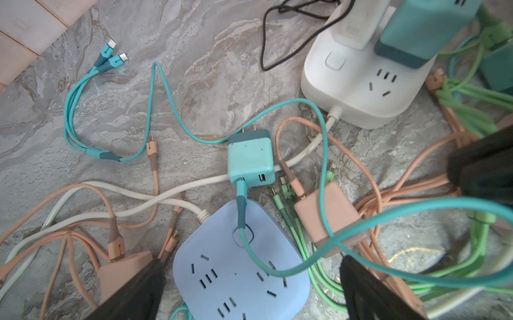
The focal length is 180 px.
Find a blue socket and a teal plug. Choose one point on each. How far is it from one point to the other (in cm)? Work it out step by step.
Blue socket: pixel (216, 249), depth ≈ 15.3 cm
Teal plug: pixel (249, 158), depth ≈ 15.6 cm
Gap across the image ≈ 7.8 cm
Depth gap = 15.6 - 15.3 = 0.3 cm
Straight-line distance = √(gap across the image² + depth gap²) = √(7.8² + 0.3²) = 7.8 cm
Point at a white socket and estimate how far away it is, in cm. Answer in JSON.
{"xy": [358, 91], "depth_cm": 15.6}
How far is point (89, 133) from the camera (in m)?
0.231
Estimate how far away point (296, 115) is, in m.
0.193
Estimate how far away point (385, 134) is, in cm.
17.6
